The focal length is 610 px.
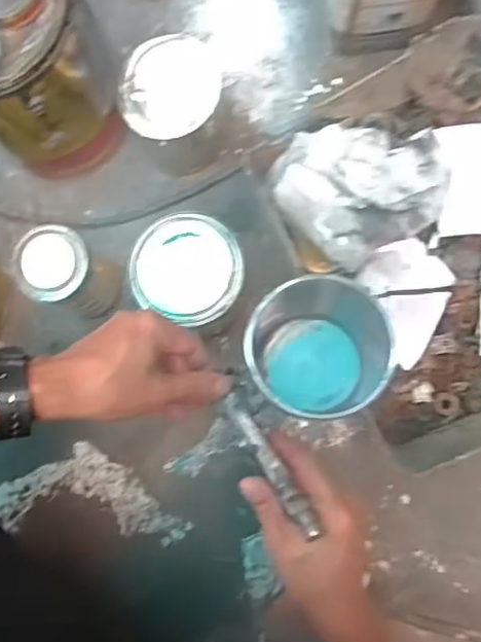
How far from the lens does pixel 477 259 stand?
2.117ft

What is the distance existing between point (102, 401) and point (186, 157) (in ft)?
1.323

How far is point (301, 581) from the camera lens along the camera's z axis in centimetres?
41.8

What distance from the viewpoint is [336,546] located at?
0.422 metres

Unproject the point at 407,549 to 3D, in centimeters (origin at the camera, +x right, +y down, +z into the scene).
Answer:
(17.3, 24.3, 64.6)

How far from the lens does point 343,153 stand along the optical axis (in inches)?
23.94

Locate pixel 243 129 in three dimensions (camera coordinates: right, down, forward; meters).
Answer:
(-0.001, -0.213, 0.707)

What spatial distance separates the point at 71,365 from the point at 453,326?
0.413 metres

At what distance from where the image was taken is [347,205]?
590 mm

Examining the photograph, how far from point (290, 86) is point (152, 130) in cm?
21.0

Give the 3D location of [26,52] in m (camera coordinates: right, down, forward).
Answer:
(-0.184, -0.225, 0.516)

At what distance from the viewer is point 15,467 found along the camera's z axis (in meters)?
0.738

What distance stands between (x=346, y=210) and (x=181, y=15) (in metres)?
0.330

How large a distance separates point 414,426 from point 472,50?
1.285 ft

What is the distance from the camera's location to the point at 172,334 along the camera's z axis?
16.98 inches

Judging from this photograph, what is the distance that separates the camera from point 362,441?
642mm

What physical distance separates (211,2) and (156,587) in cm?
66.5

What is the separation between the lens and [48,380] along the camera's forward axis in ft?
1.194
